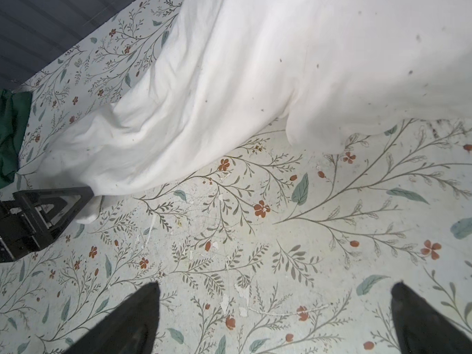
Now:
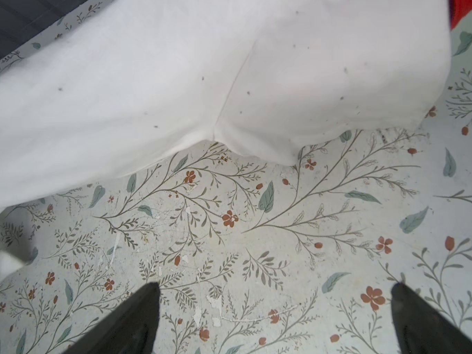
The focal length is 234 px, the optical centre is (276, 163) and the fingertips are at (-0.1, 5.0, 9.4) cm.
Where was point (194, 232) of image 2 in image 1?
[226, 219]
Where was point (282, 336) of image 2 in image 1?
[311, 335]
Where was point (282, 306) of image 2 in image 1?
[312, 304]
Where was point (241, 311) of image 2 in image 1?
[268, 304]
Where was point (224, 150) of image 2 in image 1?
[258, 140]
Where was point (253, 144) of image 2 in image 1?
[300, 131]
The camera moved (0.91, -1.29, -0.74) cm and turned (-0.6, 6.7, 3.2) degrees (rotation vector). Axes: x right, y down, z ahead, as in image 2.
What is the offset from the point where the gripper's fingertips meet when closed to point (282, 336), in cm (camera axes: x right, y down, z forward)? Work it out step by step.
In image 1: (311, 335)
Lens distortion: small
Without the rotation = (311, 335) rotated by (0.6, -6.7, -3.2) degrees = (292, 328)
Disparity in x = 292 - 282 = 10 px
Pixels from centre = 292 - 276 = 16 px
Depth = (focal length * move right - pixels from centre * move ahead) / disparity = (234 * 0.91 - 16 * (-0.74)) / 10 = (212.94 - (-11.84)) / 10 = 224.78 / 10 = 22.5 cm
Right of the camera ≈ 0.7 cm
Down from the camera ≈ 15.6 cm
From the fingertips = (right, down, depth) - fingertips = (0.7, 15.6, 22.5) - (-0.1, 5.0, 9.4) = (0.8, 10.6, 13.1) cm
Is that point where the fingertips would close? no
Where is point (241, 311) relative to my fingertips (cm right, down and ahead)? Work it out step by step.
In image 1: (268, 304)
Lens distortion: small
Without the rotation = (268, 304) rotated by (0.6, -6.7, -3.2) degrees = (248, 303)
Disparity in y = 303 - 311 = -8 px, too small to triangulate
Depth ≈ 24.7 cm
Right of the camera ≈ -3.7 cm
Down from the camera ≈ 14.7 cm
From the fingertips = (right, down, depth) - fingertips = (-3.7, 14.7, 24.7) - (-0.1, 5.0, 9.4) = (-3.6, 9.7, 15.3) cm
Is that point where the fingertips would close? no
